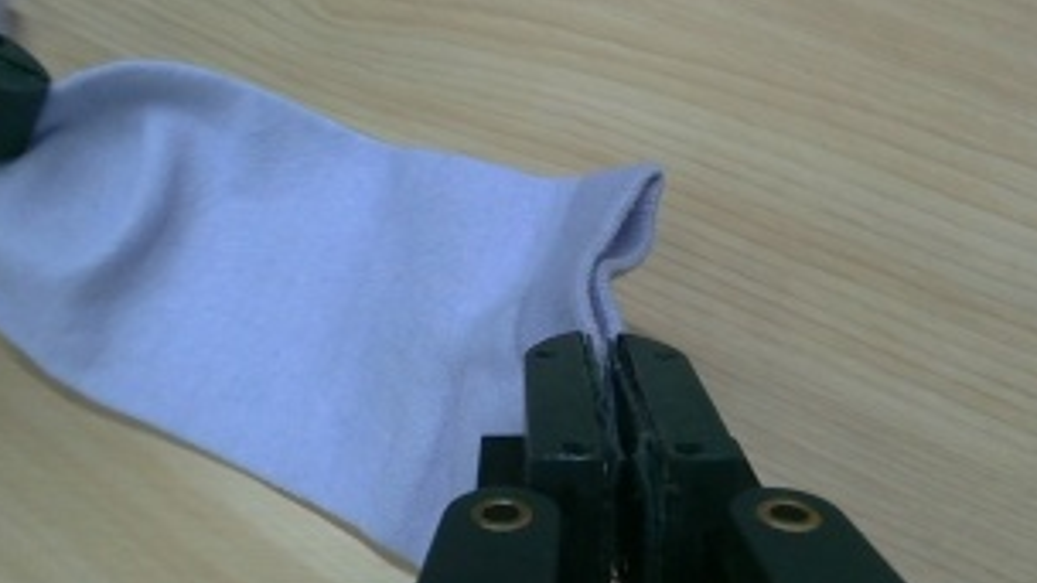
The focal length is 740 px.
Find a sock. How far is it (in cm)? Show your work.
Pixel: (281, 281)
Edges: (240, 464), (315, 114)
Size in pixels = sqrt((315 - 240)^2 + (464 - 114)^2) = 358 px
Real size ≈ 8.8 cm
Distance from the camera = focal length * real size / size in pixels = 740 * 8.8 / 358 = 18.2 cm
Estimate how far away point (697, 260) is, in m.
0.179
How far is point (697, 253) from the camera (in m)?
0.179
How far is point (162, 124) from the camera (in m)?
0.178
